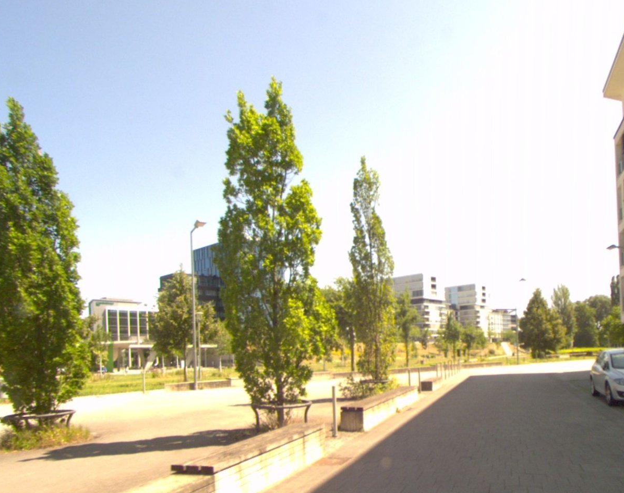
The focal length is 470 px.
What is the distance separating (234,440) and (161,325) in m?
23.9

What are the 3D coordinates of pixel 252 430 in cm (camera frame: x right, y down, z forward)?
(-122, 376, 967)

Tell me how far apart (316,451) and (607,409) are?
8464 mm

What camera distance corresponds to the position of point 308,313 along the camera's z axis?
9.67 meters

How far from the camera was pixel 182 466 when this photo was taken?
7617mm

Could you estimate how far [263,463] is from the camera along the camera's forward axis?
5.52 meters

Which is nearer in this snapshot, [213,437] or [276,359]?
[276,359]

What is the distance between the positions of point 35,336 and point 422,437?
8.19 m

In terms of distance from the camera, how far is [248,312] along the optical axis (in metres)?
9.62

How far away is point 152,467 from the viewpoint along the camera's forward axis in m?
7.73

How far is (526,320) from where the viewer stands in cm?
4855

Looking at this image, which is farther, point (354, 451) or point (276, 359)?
point (276, 359)

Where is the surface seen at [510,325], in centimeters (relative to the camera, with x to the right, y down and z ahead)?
(1658, 627, 3715)

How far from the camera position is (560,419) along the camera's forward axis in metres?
9.39

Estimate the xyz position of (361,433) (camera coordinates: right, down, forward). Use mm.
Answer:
(982, 3717, 9046)

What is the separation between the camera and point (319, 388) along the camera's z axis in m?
21.6

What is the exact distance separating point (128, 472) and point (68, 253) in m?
5.28

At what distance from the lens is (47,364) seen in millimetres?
10252

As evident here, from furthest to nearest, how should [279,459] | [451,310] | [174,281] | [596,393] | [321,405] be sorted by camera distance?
1. [451,310]
2. [174,281]
3. [321,405]
4. [596,393]
5. [279,459]

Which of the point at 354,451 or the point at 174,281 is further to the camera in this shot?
the point at 174,281

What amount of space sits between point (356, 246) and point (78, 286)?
831 centimetres

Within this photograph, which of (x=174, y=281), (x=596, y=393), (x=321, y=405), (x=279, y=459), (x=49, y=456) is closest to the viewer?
(x=279, y=459)

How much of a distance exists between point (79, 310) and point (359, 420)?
6246 millimetres
